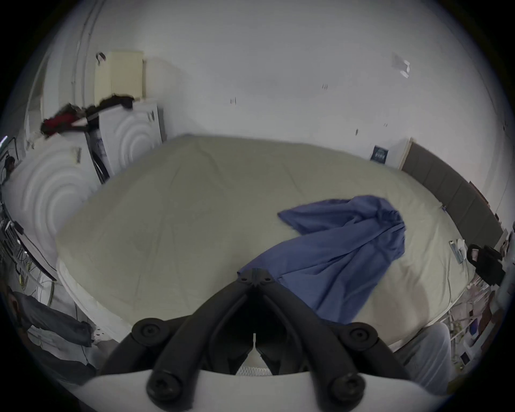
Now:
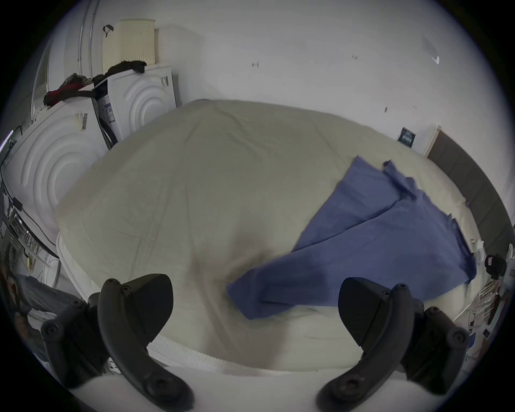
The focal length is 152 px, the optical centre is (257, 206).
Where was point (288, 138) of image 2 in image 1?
[259, 176]
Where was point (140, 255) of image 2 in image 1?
[141, 282]
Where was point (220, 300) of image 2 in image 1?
hidden
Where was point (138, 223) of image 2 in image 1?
[136, 256]
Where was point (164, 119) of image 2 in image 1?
[150, 156]
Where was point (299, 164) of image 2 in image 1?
[266, 201]
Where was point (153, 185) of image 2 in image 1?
[147, 224]
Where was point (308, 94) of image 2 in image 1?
[282, 125]
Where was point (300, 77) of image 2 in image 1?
[274, 110]
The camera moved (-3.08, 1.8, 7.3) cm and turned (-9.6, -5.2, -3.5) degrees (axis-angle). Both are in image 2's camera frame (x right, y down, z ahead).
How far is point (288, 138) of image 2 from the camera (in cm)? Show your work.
Match in image 1: (259, 176)
Lens distortion: too large to triangulate
Depth by eye ≈ 43.1 cm
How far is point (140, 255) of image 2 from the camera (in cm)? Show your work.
Match in image 1: (141, 282)
Lens distortion: too large to triangulate
Depth by eye ≈ 18.2 cm
